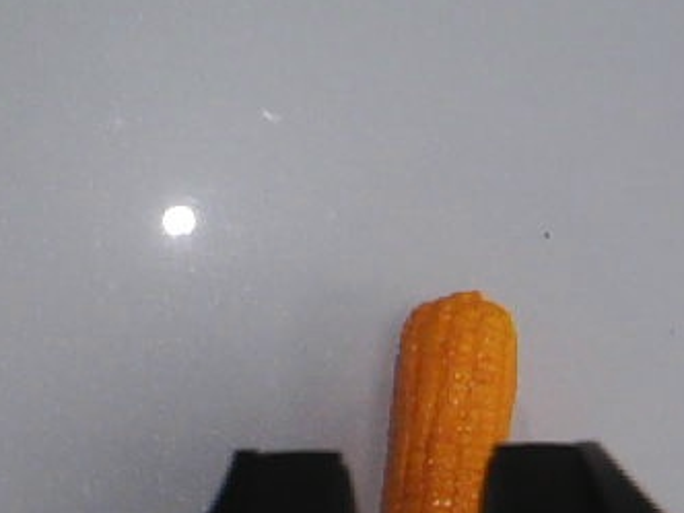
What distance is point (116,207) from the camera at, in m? around 0.425 metres
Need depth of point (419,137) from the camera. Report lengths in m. around 0.448 metres
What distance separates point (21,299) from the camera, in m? around 0.402 metres
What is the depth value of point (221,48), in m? around 0.469 metres
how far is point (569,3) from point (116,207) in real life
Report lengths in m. around 0.237 metres
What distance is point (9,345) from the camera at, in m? around 0.393 metres
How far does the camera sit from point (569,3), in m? around 0.489 metres
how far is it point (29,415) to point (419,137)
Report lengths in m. around 0.197 metres
